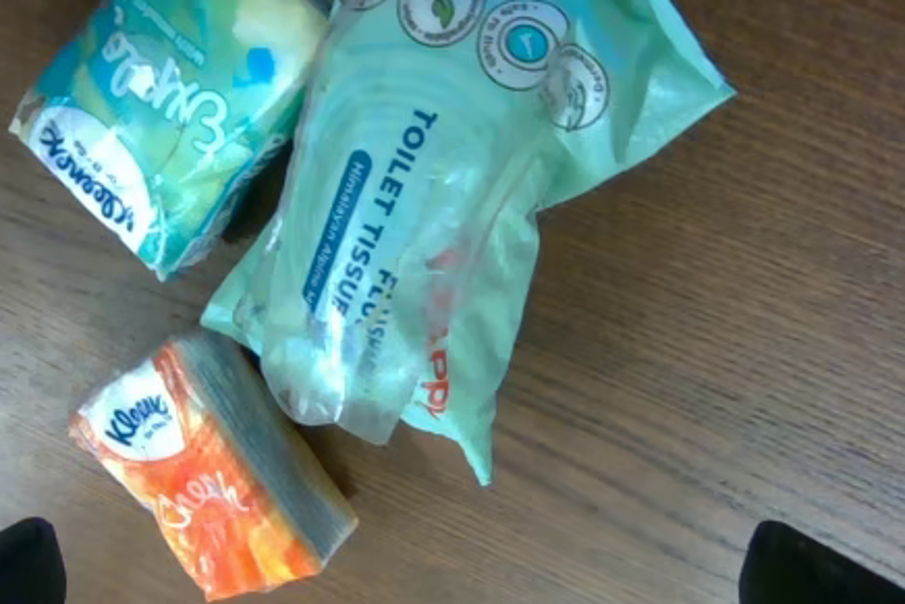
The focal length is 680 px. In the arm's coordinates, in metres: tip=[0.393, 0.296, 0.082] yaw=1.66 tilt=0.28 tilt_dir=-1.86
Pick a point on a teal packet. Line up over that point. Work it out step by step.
Teal packet: at (156, 115)
Going straight down, the gripper lands at: (456, 405)
Gap right in the image ≈ -0.066 m
Gap up in the image ≈ 0.057 m
Image right, in the arm's axes = (cos(yaw), sin(yaw)) = (cos(1.66), sin(1.66)) = (-0.089, 0.996)
Image up, in the arm's axes = (-sin(yaw), cos(yaw)) = (-0.996, -0.089)
Move = gap right × image right + gap up × image up = -0.066 × (-0.089, 0.996) + 0.057 × (-0.996, -0.089) = (-0.051, -0.071) m
New position = tip + move = (0.393, 0.296) + (-0.051, -0.071) = (0.342, 0.225) m
Distance to move = √((-0.051)² + (-0.071)²) = 0.087 m
Lined up already (within 0.02 m)? 0.087 ≥ 0.02, so no
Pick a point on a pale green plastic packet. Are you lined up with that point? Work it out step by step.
Pale green plastic packet: at (515, 73)
Going straight down, the gripper lands at: (456, 405)
Gap right in the image ≈ 0.009 m
Gap up in the image ≈ 0.064 m
Image right, in the arm's axes = (cos(yaw), sin(yaw)) = (cos(1.66), sin(1.66)) = (-0.089, 0.996)
Image up, in the arm's axes = (-sin(yaw), cos(yaw)) = (-0.996, -0.089)
Move = gap right × image right + gap up × image up = 0.009 × (-0.089, 0.996) + 0.064 × (-0.996, -0.089) = (-0.065, 0.003) m
New position = tip + move = (0.393, 0.296) + (-0.065, 0.003) = (0.328, 0.299) m
Distance to move = √((-0.065)² + 0.003²) = 0.065 m
Lined up (within 0.02 m)? 0.065 ≥ 0.02, so no
